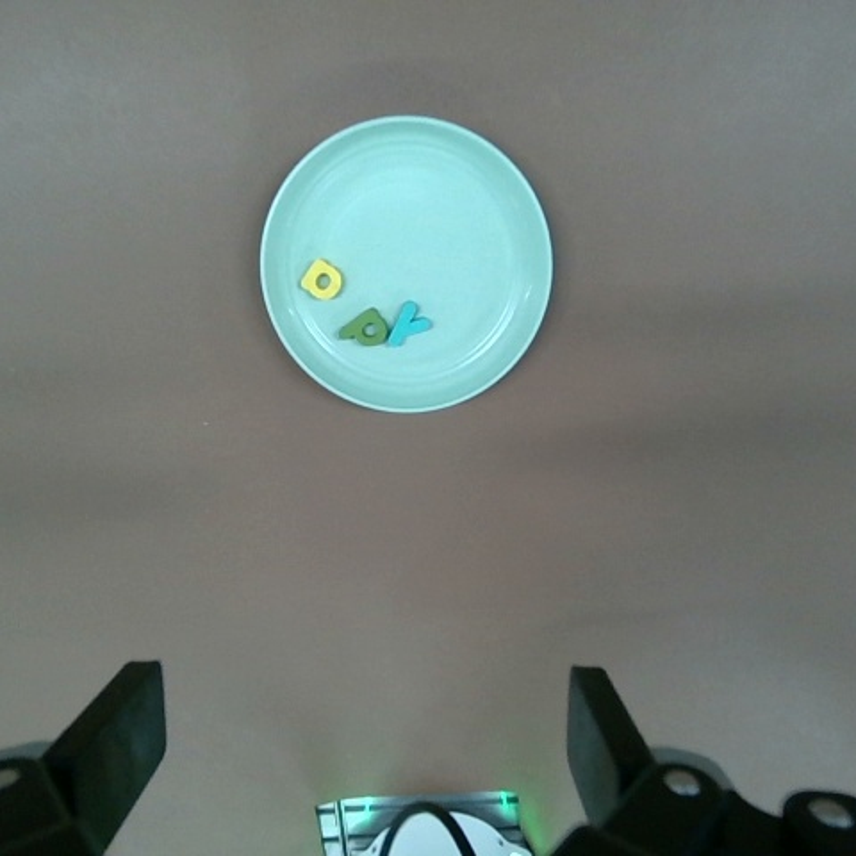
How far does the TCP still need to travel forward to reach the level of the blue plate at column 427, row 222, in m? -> 0.33 m
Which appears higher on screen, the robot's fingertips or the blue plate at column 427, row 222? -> the blue plate at column 427, row 222
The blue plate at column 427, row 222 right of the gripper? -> yes
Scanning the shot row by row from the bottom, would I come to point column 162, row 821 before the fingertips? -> yes
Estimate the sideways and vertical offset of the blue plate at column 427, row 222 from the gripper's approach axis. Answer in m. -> right 0.02 m, then up 0.17 m
